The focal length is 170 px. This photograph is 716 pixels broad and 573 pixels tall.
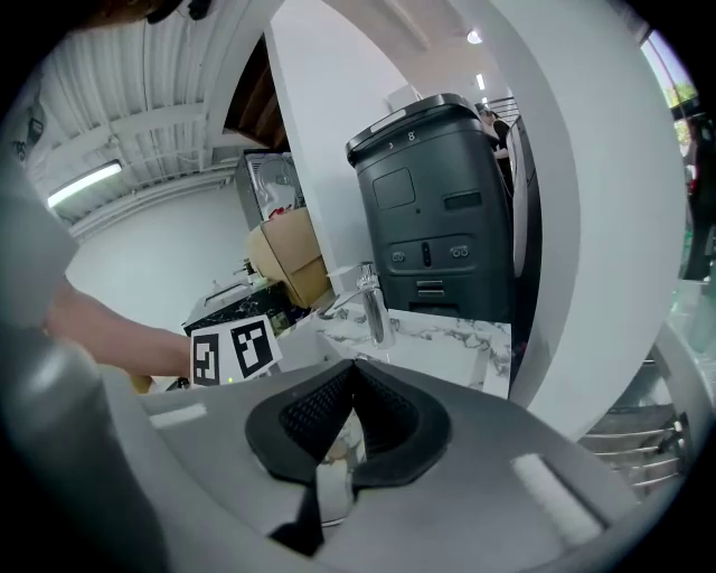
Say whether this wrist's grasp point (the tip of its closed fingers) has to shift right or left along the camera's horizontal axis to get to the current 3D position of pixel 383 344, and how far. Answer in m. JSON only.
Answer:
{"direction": "right", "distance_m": 0.059}

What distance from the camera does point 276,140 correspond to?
1714mm

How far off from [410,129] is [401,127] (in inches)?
1.26

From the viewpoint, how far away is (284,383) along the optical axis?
7.3 centimetres

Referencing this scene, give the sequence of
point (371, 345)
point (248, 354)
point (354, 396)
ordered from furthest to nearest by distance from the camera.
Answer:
point (371, 345) → point (248, 354) → point (354, 396)

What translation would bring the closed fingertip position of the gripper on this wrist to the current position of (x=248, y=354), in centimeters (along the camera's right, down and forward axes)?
(-10.3, 2.3, 4.1)

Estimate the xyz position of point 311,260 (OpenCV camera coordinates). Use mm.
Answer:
(-225, -97, 824)

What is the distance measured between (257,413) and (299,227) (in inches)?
32.02

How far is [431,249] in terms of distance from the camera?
55.3cm

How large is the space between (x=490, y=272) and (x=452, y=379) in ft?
1.408

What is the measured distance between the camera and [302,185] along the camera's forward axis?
0.734 metres

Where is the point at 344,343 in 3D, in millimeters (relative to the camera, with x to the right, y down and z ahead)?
(-29, 145, 371)

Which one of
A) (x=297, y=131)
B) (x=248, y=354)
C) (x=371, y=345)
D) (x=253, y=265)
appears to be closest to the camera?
(x=248, y=354)

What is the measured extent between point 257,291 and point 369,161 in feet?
2.432

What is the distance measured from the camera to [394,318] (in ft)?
1.128

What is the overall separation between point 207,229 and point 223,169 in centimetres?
107.2

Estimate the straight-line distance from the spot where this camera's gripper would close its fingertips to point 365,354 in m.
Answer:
0.238

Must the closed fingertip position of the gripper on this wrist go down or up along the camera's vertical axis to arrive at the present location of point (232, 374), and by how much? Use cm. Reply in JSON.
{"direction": "down", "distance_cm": 3.3}

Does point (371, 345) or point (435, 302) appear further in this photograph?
point (435, 302)

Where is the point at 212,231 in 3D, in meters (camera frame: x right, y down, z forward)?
(-2.564, -0.862, 2.396)

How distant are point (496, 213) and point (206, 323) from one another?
3.737 feet

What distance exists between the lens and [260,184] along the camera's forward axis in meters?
1.281

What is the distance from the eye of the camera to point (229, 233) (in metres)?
2.620

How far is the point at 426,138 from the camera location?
0.412 meters

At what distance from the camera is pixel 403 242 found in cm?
61.2

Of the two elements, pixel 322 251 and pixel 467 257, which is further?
pixel 322 251

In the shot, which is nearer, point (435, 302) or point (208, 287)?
point (435, 302)
